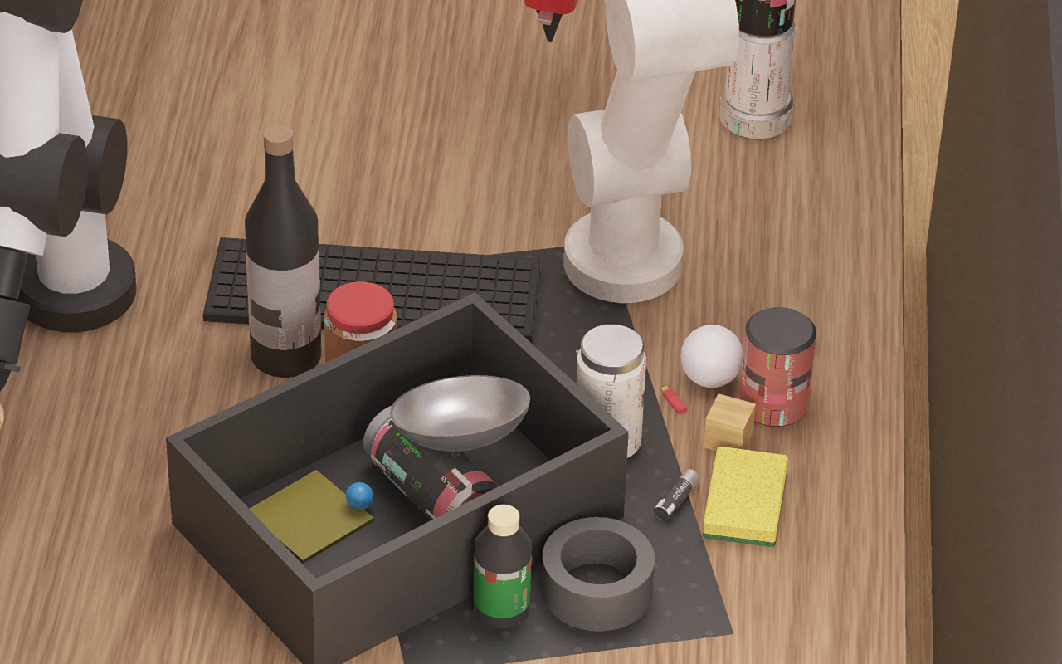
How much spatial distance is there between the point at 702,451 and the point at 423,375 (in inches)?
11.89

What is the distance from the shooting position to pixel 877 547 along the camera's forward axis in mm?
3371

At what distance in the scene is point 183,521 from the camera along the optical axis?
3.344 metres

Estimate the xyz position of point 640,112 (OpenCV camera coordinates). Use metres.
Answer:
(0.113, -0.227, 3.427)

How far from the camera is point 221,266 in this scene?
3649 millimetres

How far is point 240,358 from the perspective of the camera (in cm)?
356.2

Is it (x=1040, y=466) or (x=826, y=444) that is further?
(x=826, y=444)

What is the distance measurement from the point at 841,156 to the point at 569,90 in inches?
13.19

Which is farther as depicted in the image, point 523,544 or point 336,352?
point 336,352

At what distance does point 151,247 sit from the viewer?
3.696 m

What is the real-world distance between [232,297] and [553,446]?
1.379 feet

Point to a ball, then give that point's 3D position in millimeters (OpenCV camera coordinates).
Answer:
[359, 496], at (-174, 167, 3363)

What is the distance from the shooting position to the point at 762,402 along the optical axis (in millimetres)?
3477

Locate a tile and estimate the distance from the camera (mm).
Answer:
(310, 516), 3373 mm

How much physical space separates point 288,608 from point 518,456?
1.179 ft

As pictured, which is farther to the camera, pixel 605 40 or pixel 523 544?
pixel 605 40

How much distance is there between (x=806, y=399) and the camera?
349.3cm

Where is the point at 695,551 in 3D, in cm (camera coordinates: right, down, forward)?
(16.7, 22.2, 336.0)

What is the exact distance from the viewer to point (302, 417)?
338.8 cm
